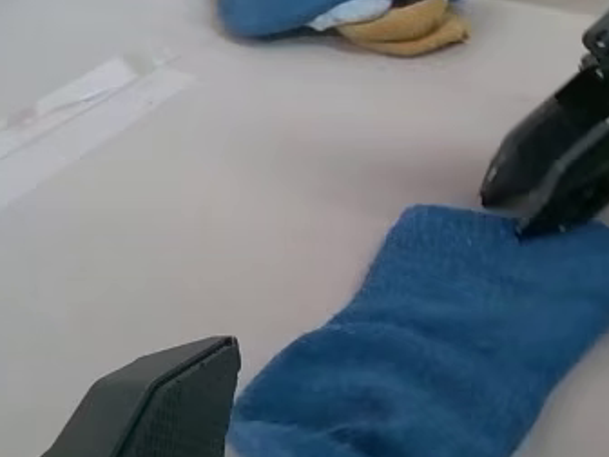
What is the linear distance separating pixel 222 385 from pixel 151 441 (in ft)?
0.08

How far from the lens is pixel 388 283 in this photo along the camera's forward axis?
0.832 feet

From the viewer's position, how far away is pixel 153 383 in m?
0.08

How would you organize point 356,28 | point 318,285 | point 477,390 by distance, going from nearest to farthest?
1. point 477,390
2. point 318,285
3. point 356,28

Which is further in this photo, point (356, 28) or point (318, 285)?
point (356, 28)

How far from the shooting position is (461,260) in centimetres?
26.0

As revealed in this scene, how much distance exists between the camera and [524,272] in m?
0.26

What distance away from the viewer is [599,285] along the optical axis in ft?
0.81

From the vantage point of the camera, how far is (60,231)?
12.35 inches

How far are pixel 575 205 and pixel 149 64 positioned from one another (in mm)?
280

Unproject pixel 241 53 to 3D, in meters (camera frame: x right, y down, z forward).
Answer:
(-0.035, -0.106, 0.455)

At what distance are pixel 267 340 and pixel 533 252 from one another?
0.346 ft

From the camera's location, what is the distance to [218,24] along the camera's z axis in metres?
0.49

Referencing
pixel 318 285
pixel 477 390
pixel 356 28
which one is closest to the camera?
pixel 477 390

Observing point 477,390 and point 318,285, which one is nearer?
point 477,390

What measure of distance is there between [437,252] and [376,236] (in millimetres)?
44

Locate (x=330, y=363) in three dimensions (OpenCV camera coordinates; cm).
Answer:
(0.9, 4.1, 21.6)

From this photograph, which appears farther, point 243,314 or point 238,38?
point 238,38

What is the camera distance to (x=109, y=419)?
2.90 inches

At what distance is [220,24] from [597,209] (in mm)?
305

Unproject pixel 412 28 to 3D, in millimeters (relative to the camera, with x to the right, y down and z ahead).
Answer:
(66, -120, 434)

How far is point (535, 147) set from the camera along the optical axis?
298mm

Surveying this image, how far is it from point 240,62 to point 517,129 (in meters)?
0.20
